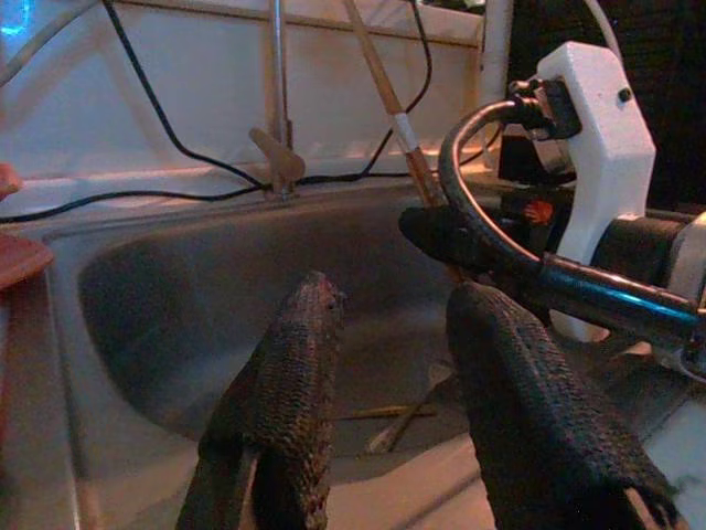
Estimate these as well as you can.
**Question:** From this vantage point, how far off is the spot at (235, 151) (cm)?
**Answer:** 51.8 cm

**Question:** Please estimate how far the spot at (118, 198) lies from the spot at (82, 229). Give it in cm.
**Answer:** 8.1 cm

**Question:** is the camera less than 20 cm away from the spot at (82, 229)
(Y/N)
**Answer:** N

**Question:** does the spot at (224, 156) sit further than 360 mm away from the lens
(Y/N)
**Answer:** Y

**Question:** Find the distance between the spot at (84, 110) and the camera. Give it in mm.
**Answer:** 428 mm

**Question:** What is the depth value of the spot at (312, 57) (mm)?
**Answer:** 545 mm

